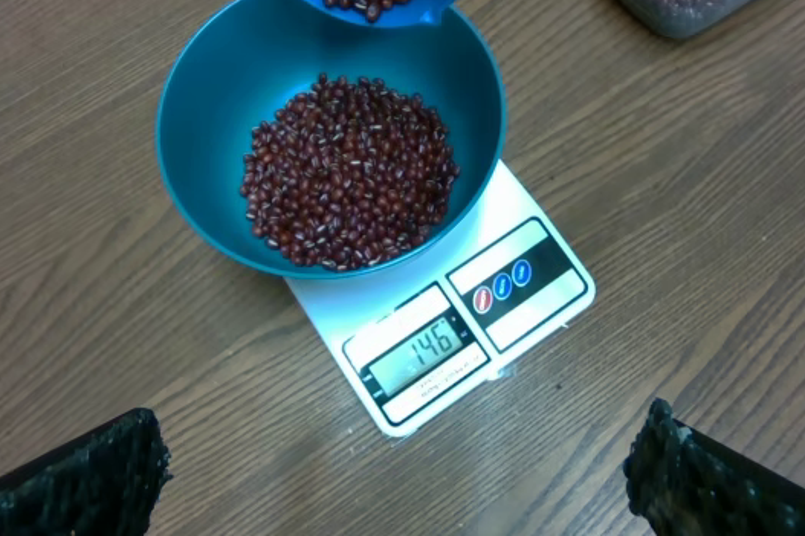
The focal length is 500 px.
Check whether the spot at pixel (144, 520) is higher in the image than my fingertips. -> No.
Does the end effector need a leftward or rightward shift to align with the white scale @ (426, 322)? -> I'm going with right.
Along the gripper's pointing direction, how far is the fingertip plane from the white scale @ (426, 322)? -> About 17.5 centimetres, forward only.
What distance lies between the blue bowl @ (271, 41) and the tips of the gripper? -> About 25.8 centimetres from the blue bowl @ (271, 41).
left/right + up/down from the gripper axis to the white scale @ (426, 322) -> It's 1.2 centimetres right and 8.7 centimetres down.
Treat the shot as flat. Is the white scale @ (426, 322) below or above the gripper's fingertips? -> In the shot, the white scale @ (426, 322) is above the gripper's fingertips.
